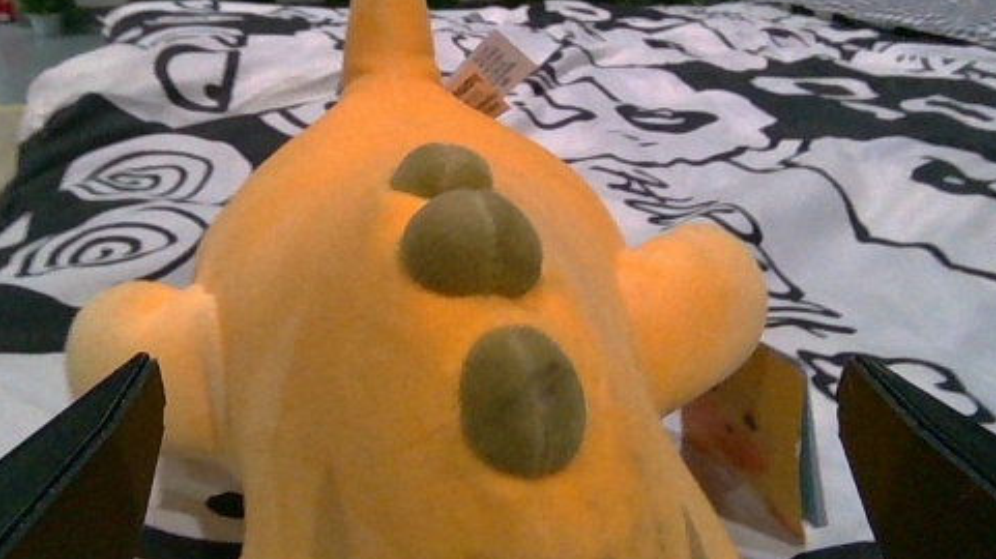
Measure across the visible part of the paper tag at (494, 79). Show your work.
Actual span ≈ 2.0 cm
Edge pixels: (468, 55), (509, 93)
Span in pixels = √((509 - 468)² + (93 - 55)²) = 56 px
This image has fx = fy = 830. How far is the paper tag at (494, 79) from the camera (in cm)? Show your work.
Depth = focal length · actual span / span in pixels = 830 · 2.0 / 56 = 29.6 cm
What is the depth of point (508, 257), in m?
0.121
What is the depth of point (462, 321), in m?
0.118
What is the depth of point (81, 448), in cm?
8.2
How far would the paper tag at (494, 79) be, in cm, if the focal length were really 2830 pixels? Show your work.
Depth = focal length · actual span / span in pixels = 2830 · 2.0 / 56 = 101.1 cm
